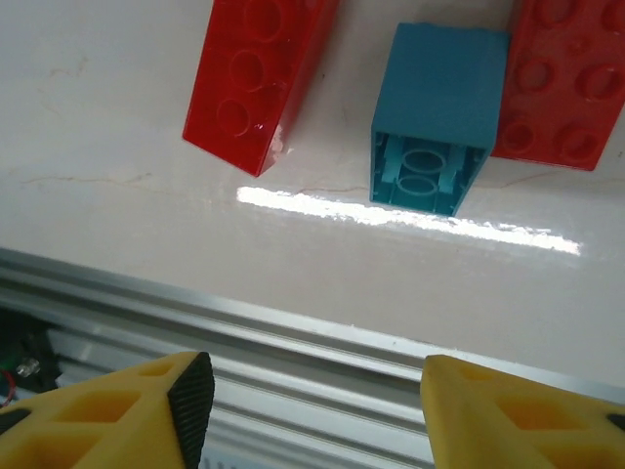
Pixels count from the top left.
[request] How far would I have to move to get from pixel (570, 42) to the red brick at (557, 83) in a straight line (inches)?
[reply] 0.4 inches
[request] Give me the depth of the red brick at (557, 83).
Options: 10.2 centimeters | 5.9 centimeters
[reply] 10.2 centimeters
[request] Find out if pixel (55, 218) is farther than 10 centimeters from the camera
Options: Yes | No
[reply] Yes
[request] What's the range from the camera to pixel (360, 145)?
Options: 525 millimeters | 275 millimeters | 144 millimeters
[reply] 144 millimeters
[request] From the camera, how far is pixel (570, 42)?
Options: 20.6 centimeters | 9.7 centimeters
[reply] 9.7 centimeters
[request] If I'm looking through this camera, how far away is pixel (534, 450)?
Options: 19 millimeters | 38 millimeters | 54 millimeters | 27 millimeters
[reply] 54 millimeters
